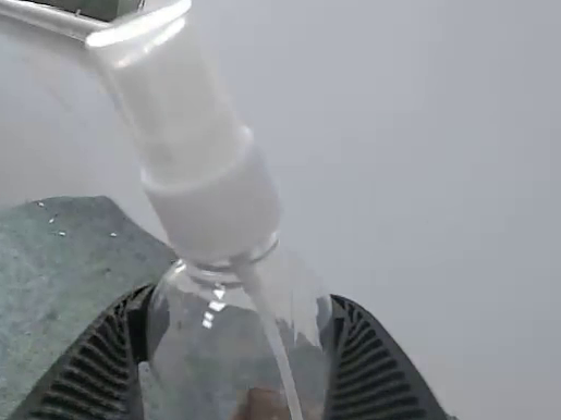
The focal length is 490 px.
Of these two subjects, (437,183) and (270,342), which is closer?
(270,342)

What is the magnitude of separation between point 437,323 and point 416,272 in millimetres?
55

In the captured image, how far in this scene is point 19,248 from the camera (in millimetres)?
624

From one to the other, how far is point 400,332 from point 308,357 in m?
0.441

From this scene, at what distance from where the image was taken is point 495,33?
1.408 feet

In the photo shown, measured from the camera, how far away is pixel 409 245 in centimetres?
50.4

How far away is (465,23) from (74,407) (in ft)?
1.489

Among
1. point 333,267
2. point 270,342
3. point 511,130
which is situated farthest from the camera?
point 333,267

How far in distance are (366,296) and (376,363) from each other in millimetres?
456

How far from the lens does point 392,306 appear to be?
52.8 centimetres

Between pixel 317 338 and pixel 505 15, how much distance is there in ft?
1.335

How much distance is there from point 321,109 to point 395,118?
0.273ft

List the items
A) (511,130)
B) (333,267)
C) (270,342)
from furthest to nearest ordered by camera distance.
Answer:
(333,267) → (511,130) → (270,342)

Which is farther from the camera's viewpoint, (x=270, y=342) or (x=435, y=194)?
(x=435, y=194)

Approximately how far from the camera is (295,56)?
538 mm

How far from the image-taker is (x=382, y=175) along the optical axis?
1.657ft

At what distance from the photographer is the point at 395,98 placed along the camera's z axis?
484 millimetres

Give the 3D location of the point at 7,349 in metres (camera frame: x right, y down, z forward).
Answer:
(-0.256, 0.131, 0.457)

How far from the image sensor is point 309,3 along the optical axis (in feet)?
1.710

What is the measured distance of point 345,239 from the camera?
0.543 meters

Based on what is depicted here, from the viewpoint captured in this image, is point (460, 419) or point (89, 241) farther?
point (89, 241)

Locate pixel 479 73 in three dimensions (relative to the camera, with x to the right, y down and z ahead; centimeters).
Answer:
(17.6, -12.1, 44.0)

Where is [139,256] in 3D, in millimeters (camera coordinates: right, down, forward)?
(-192, 63, 667)
